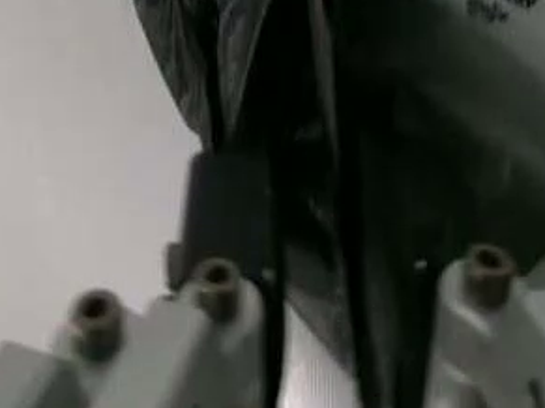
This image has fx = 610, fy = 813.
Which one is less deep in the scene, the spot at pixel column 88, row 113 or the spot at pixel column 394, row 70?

The nearer one is the spot at pixel column 394, row 70.

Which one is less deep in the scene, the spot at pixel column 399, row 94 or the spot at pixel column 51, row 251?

The nearer one is the spot at pixel column 399, row 94.

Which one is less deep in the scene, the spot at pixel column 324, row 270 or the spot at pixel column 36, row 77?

The nearer one is the spot at pixel column 324, row 270.

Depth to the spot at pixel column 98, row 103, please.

I'd say 22.2 cm.

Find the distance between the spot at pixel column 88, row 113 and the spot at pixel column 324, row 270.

That's roughly 13.5 cm.

